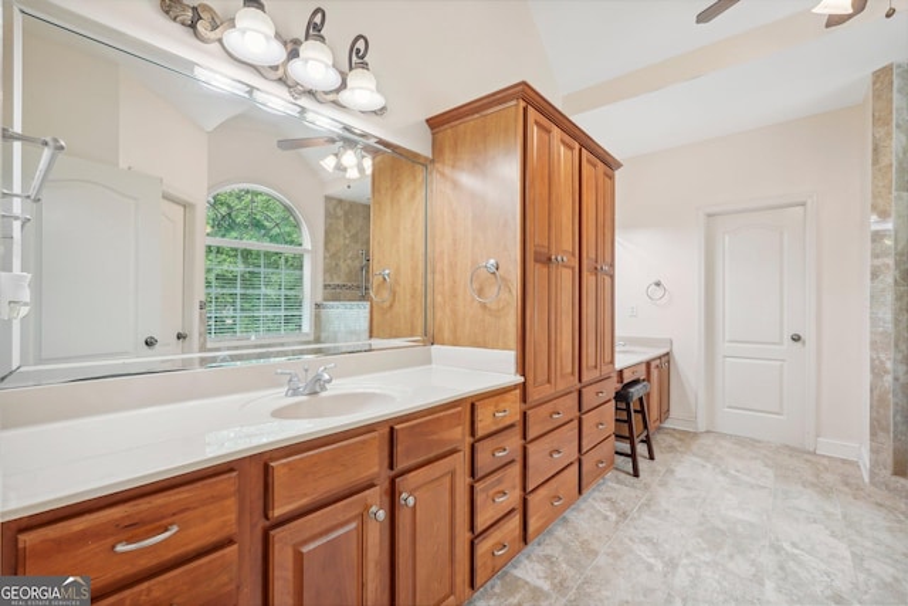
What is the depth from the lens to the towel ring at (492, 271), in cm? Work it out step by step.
Opposite edges: (488, 259), (488, 303)
Actual size across the line of sight ~ 20.9 cm
Apparent size = 303 - 259 = 44 px
Focal length ~ 400 px
Distance from the camera = focal length * actual size / apparent size = 400 * 20.9 / 44 = 190.0 cm
